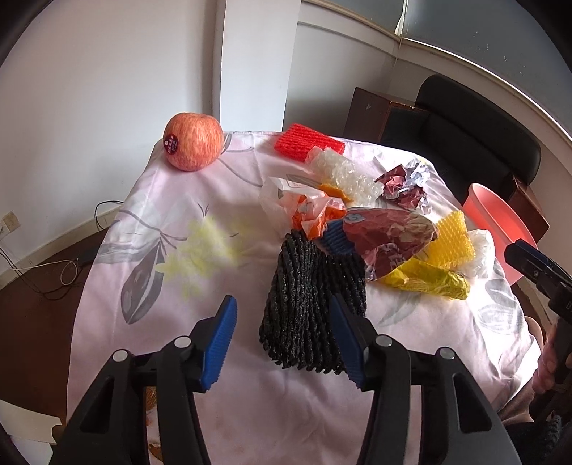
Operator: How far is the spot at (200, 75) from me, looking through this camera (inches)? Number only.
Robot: 24.7
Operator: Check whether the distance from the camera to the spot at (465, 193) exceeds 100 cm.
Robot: Nope
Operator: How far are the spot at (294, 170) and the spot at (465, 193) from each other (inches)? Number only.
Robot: 31.4
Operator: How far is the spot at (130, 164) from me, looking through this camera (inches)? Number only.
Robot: 27.6
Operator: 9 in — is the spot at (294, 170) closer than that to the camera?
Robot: Nope
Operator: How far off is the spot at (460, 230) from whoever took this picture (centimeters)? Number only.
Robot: 18.6
